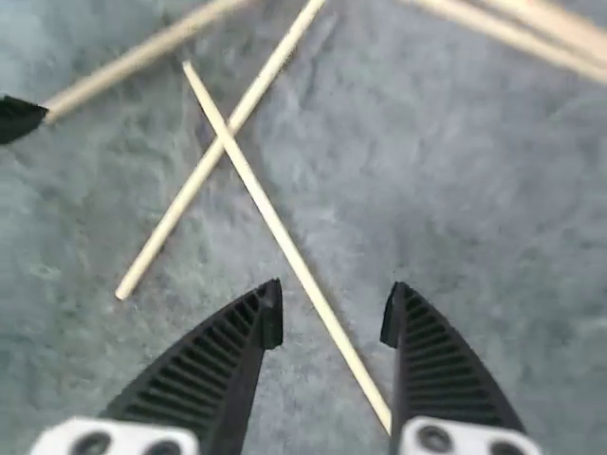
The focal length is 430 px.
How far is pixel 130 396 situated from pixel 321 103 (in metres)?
0.150

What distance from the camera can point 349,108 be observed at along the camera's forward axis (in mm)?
197

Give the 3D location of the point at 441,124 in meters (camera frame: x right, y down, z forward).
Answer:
(0.059, -0.047, 0.196)

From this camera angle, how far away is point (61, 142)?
0.198 metres

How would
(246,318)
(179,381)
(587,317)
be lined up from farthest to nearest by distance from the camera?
(587,317)
(246,318)
(179,381)

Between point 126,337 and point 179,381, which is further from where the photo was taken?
point 126,337

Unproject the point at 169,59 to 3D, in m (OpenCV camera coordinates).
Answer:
(-0.066, -0.078, 0.198)

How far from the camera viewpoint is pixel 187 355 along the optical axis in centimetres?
9.8

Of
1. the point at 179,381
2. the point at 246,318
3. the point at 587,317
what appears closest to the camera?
the point at 179,381

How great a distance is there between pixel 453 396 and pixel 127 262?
6.26 inches

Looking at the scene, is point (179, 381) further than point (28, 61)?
No

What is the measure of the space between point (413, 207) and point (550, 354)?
9.0 cm

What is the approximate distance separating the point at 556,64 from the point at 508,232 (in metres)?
0.080

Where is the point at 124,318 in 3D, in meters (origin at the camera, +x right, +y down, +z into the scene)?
(-0.086, 0.041, 0.197)

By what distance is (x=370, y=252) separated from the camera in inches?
7.71

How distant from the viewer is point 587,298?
0.634 ft

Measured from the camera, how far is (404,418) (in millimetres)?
82

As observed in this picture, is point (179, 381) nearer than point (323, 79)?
Yes

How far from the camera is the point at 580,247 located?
19.4 cm

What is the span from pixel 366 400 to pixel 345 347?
0.085 ft

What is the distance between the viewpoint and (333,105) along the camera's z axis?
197mm

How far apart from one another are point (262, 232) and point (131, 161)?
6.8 cm

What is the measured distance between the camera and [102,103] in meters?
0.198
